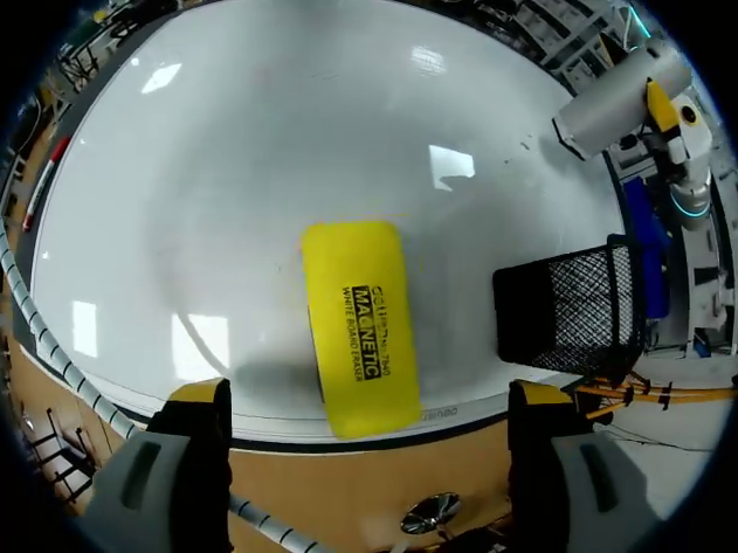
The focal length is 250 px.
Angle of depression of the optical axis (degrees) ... 75°
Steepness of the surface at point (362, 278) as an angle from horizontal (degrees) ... 1°
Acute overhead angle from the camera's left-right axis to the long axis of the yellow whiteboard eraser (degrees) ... 82°
